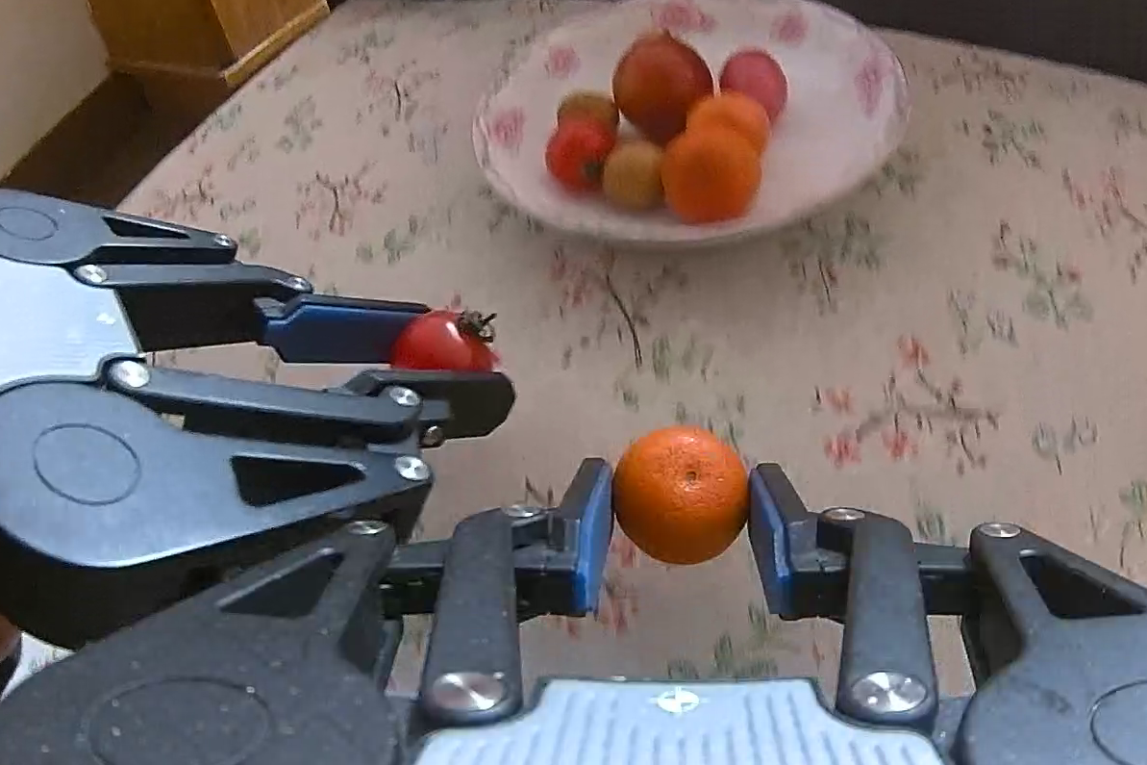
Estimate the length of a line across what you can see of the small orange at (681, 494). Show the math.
Actual span ≈ 2.7 cm
Opposite edges: (681, 424), (681, 565)
Apparent span = 565 - 424 = 141 px
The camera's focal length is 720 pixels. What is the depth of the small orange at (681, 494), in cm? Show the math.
Depth = focal length × actual span / apparent span = 720 × 2.7 / 141 = 13.8 cm
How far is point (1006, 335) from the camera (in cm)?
22.5
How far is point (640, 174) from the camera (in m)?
0.260
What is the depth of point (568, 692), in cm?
5.8
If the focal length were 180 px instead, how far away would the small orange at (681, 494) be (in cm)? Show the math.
Depth = focal length × actual span / apparent span = 180 × 2.7 / 141 = 3.4 cm
